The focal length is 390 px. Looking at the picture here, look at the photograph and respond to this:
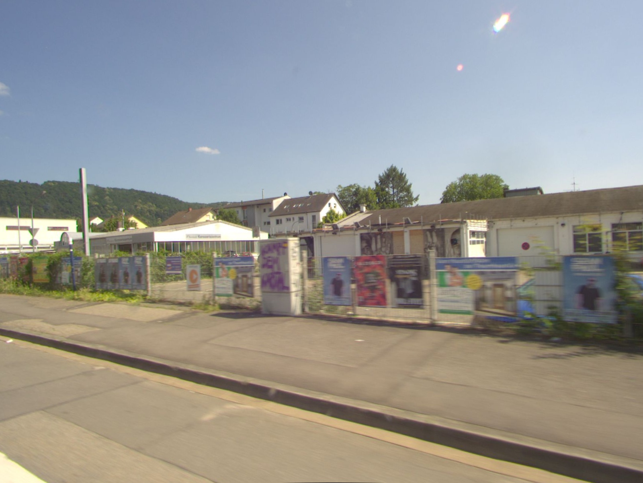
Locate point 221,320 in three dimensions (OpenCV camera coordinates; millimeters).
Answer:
(-1849, 1415, 7356)

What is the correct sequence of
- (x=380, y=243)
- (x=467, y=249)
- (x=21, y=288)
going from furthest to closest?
(x=380, y=243)
(x=467, y=249)
(x=21, y=288)

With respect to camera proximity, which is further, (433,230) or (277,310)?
(433,230)

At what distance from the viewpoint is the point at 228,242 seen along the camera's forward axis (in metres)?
58.1

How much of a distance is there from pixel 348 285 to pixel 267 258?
166 centimetres

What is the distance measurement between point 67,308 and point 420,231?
69.3 ft

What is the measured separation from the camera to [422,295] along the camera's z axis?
6.30m

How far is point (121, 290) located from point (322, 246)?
68.0 feet

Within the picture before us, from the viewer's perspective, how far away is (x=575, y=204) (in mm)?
30308

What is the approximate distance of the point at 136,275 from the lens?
10.7 m

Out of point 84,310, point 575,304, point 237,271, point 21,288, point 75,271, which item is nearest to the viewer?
point 575,304

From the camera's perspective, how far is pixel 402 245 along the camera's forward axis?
2709cm

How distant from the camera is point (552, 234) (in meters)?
28.6

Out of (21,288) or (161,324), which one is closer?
(161,324)

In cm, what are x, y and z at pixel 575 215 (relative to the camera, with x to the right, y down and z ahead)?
(1775, -171, 2714)

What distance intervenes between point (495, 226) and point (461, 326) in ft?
74.3

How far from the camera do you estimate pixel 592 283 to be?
510cm

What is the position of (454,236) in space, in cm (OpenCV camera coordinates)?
(853, -34, 2510)

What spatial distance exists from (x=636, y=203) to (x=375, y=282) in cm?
2943

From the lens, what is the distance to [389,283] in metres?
6.59

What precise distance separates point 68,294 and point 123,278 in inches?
79.4

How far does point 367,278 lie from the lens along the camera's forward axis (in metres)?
6.87
